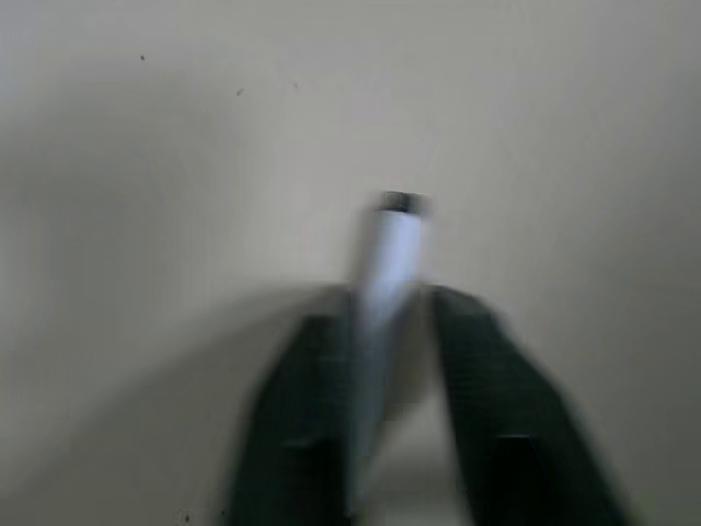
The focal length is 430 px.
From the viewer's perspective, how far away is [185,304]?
0.10 metres

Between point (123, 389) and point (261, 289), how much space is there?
3.8 centimetres

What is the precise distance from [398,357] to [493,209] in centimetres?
4.2

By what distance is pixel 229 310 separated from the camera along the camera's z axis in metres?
0.10

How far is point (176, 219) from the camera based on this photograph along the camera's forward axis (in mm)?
102

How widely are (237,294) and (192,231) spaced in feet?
0.06

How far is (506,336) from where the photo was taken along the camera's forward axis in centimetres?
7.9

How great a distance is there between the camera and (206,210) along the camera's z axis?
0.338 ft

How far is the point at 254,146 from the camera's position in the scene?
0.347 feet

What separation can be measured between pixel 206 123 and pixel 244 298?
4.5 centimetres

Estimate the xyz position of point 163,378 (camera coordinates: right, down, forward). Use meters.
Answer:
(-0.042, 0.025, 0.096)

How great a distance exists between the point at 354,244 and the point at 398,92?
41mm

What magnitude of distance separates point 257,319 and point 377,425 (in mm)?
36

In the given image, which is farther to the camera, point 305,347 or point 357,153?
point 357,153

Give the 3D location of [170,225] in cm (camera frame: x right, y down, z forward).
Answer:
(-4.3, -0.9, 10.2)

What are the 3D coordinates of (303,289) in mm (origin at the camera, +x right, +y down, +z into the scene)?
(-11, 6, 100)

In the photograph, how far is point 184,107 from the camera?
0.351ft

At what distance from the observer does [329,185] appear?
0.344 ft

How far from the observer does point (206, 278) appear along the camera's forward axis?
0.332ft
